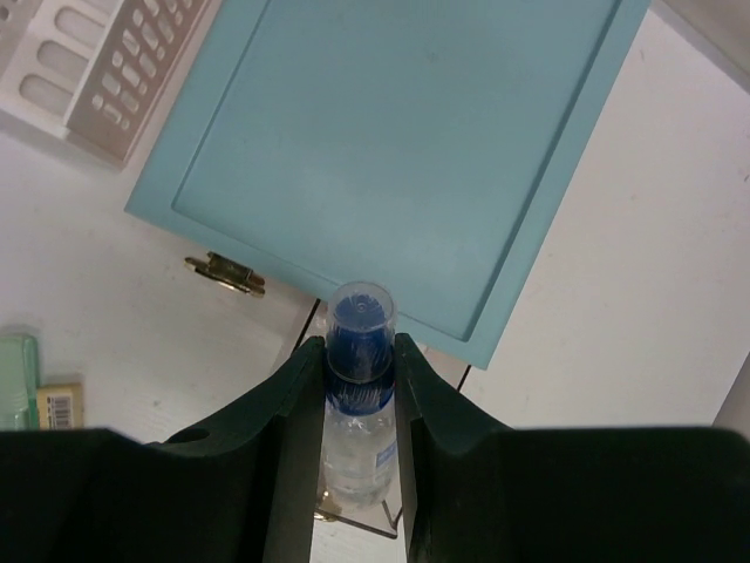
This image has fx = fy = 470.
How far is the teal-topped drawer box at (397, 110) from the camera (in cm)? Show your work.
Real size ≈ 16.0 cm
Edges: (211, 27), (567, 186)
Size in pixels = √((567 − 211)² + (186 − 27)²) = 390 px
Distance from the camera = focal length × real size / size in pixels = 470 × 16.0 / 390 = 19.3 cm
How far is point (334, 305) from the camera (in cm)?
13.4
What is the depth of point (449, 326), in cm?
20.3
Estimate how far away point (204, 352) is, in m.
0.322
